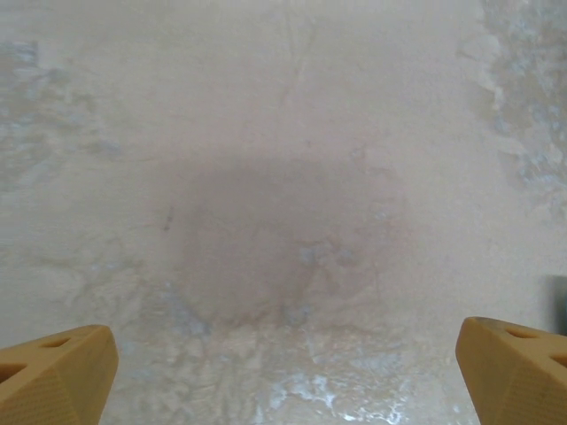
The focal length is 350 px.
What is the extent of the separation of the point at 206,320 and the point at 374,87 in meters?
0.156

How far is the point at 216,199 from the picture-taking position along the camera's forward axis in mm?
181

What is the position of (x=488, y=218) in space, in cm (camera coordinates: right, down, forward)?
(11.1, 0.4, 18.2)

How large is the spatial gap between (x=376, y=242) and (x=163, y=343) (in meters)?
0.117

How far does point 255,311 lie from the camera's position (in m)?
0.169

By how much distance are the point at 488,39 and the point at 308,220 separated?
6.21 inches

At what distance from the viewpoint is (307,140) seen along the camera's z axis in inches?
7.45

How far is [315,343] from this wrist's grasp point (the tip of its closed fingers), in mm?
80

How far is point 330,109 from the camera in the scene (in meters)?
0.194

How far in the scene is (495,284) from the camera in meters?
0.174

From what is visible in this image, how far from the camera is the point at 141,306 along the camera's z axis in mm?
168

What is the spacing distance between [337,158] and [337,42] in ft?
0.238

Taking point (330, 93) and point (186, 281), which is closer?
point (186, 281)

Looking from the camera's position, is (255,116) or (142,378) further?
(255,116)

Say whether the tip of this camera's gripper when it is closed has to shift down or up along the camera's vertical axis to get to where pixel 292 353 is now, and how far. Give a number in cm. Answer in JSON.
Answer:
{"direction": "down", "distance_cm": 3.5}

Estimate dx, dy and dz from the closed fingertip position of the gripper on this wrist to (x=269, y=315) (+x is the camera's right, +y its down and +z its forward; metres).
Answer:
(-0.006, 0.017, 0.075)

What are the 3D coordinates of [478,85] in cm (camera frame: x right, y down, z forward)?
(11.6, -7.3, 19.9)

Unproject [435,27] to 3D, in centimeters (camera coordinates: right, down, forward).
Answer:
(9.4, -11.1, 20.7)

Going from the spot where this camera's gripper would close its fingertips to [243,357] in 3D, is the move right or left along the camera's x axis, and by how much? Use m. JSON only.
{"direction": "left", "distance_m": 0.018}

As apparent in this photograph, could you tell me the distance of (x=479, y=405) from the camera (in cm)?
8.4

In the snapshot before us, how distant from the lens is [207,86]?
0.640 ft

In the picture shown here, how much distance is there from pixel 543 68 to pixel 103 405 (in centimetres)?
26.9

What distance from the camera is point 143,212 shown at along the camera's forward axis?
0.178 metres

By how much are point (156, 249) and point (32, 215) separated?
0.068m

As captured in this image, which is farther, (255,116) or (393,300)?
(255,116)
